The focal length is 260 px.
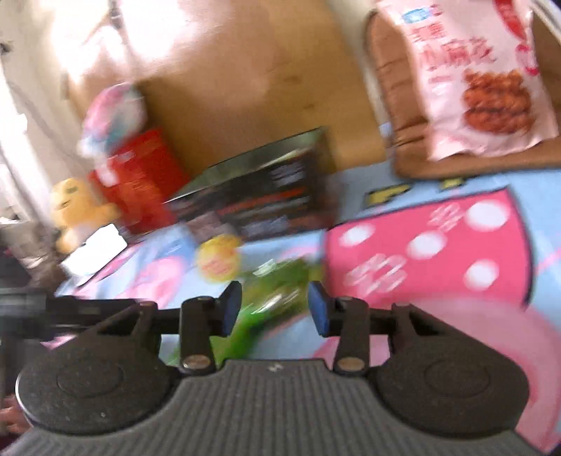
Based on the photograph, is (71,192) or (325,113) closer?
(325,113)

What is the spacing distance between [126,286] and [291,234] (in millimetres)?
274

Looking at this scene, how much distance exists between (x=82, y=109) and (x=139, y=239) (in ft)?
1.579

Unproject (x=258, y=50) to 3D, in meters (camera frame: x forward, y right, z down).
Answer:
(0.363, -0.024, -0.287)

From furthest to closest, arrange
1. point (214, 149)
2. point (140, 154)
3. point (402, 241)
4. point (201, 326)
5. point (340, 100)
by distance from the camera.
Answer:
1. point (214, 149)
2. point (140, 154)
3. point (340, 100)
4. point (402, 241)
5. point (201, 326)

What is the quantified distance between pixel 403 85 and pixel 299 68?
16.5 cm

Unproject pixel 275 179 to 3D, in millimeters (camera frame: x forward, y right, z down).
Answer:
(268, 3, -47)

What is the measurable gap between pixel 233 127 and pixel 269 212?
268mm

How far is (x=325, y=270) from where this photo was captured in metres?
0.216

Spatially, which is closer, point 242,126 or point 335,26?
point 335,26

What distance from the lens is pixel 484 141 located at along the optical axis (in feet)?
0.778

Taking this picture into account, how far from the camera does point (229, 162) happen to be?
16.15 inches

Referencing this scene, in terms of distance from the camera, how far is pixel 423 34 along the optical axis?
0.208 metres

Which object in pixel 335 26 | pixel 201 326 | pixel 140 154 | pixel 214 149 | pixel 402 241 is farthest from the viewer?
pixel 214 149

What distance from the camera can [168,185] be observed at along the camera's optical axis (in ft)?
1.715

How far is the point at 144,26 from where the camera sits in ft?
1.254

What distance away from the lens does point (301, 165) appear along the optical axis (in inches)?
9.89

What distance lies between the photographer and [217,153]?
53.0cm

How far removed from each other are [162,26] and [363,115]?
0.427 metres

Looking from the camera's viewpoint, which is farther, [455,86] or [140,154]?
[140,154]

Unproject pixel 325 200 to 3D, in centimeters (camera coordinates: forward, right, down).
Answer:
(26.5, 5.3, -2.5)

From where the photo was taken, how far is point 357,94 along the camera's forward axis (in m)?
0.369

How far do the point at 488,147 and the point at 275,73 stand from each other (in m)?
0.343
